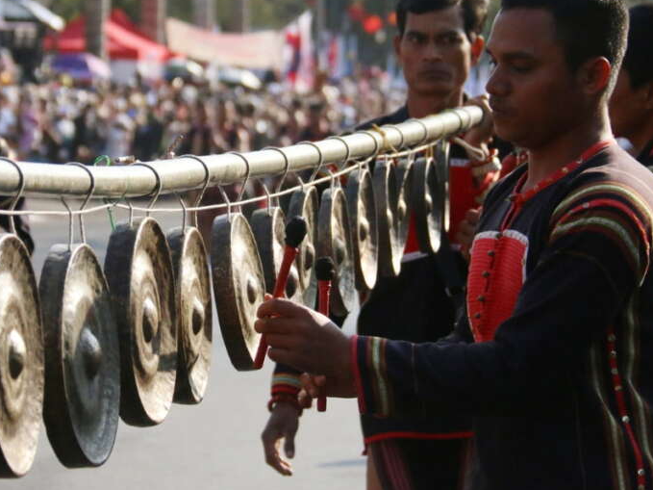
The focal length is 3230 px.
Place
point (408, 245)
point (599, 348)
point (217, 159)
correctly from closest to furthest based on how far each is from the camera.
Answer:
point (599, 348) < point (217, 159) < point (408, 245)

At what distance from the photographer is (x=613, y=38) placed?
5.65 metres

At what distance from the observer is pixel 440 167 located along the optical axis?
993 cm

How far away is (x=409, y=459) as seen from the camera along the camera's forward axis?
30.4 feet

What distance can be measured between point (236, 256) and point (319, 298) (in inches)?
32.9

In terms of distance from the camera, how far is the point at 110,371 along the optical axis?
583 centimetres

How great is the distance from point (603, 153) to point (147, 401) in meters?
1.04

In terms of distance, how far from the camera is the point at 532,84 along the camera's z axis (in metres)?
5.56

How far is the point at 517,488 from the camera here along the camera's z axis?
219 inches

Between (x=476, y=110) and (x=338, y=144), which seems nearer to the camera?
(x=338, y=144)

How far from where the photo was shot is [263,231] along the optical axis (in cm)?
730

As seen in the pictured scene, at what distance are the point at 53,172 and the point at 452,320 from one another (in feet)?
13.7

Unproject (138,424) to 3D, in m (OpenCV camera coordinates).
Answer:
(-0.36, 0.34, 6.10)

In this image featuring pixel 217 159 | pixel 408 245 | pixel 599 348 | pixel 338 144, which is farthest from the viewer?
pixel 408 245

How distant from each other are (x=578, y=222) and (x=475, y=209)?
4.81 m

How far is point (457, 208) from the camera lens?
10.3 meters

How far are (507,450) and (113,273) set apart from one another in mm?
834

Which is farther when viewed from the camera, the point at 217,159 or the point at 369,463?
the point at 369,463

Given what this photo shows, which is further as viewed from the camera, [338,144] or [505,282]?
[338,144]

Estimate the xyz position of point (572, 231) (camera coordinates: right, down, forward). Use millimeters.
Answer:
(406, -22, 5327)

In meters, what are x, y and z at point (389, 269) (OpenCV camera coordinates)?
(0.18, 0.07, 9.17)

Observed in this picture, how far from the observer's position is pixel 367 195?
884 centimetres

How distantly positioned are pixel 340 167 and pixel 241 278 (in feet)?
6.41
